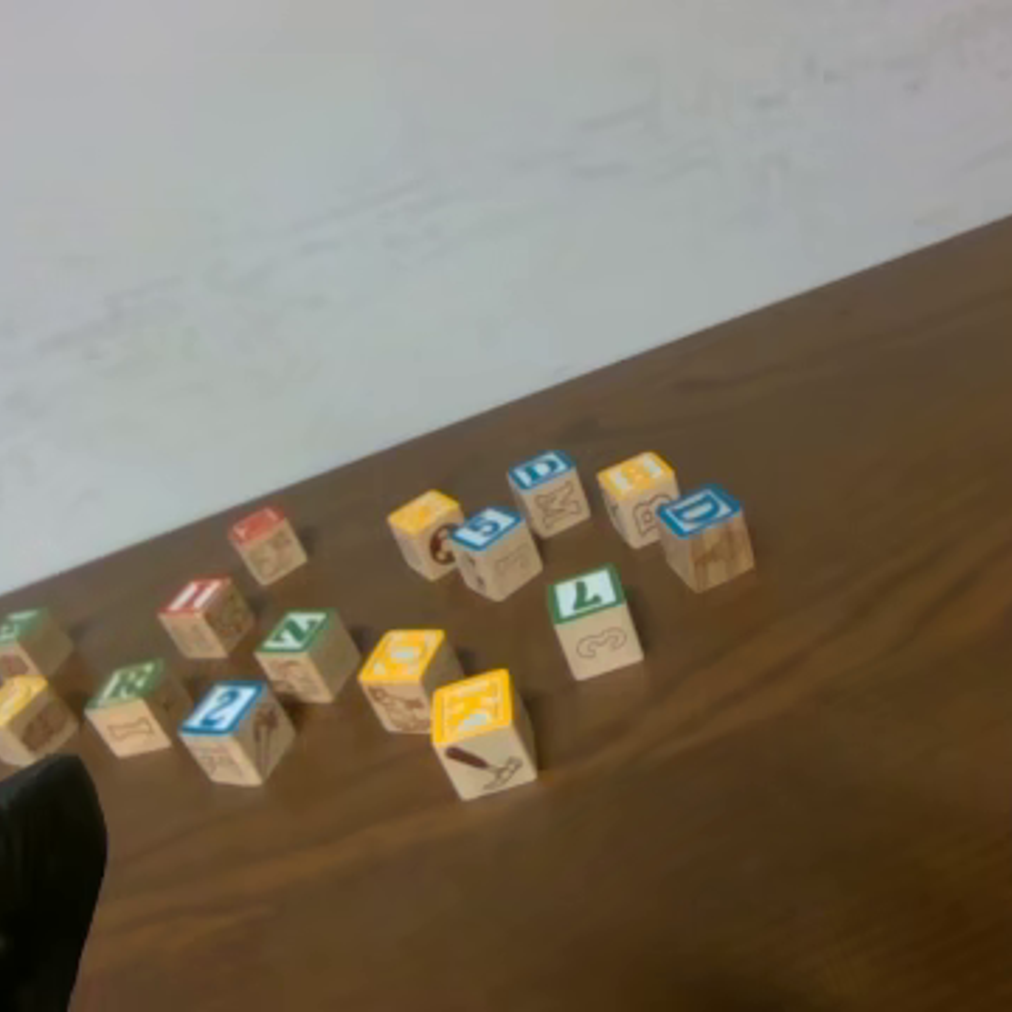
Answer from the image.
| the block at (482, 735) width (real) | 3.3 cm. |
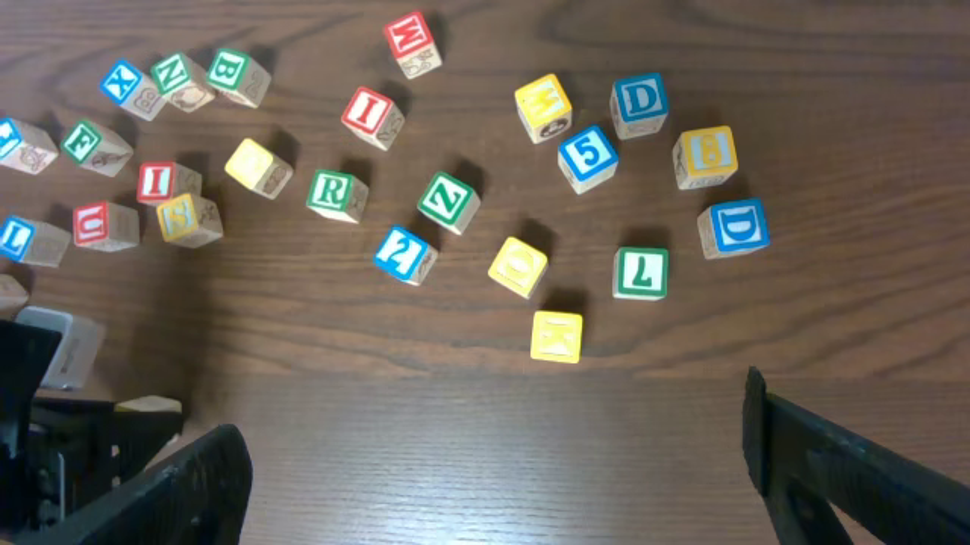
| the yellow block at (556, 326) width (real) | 3.0 cm. |
